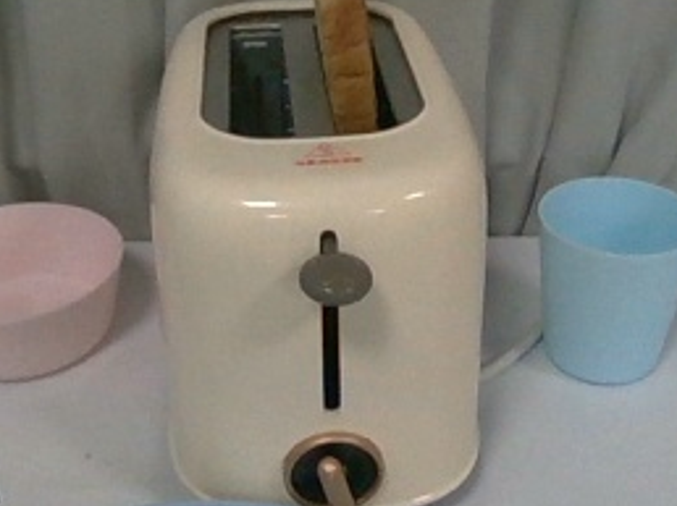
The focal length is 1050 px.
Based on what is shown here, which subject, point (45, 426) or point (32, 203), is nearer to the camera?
point (45, 426)

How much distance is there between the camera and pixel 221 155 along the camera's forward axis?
38.3 centimetres

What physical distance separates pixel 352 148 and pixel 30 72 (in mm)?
245

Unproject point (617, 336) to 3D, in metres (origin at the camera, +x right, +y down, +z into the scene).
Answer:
(0.133, 0.040, 0.506)

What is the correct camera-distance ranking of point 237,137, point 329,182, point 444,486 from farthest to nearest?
1. point 444,486
2. point 237,137
3. point 329,182

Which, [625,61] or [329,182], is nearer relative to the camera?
[329,182]

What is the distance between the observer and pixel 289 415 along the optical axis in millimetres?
397

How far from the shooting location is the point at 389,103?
0.43 meters

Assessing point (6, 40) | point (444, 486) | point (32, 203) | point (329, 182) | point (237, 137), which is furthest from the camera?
point (32, 203)

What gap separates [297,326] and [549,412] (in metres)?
0.18

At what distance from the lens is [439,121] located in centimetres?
40.5

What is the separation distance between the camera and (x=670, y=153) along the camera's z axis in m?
0.60

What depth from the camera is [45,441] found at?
0.49 m

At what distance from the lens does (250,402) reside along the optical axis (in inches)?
15.54

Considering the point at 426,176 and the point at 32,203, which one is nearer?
the point at 426,176

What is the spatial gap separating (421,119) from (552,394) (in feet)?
0.59

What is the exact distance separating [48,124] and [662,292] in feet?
1.09

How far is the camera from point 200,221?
0.37 m

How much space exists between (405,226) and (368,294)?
2.8 centimetres

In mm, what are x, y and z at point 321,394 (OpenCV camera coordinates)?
(-7, 53, 392)

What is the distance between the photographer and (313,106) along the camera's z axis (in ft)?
1.42

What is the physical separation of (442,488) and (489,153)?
23.2 cm

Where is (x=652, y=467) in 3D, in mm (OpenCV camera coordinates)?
(140, 97, 477)
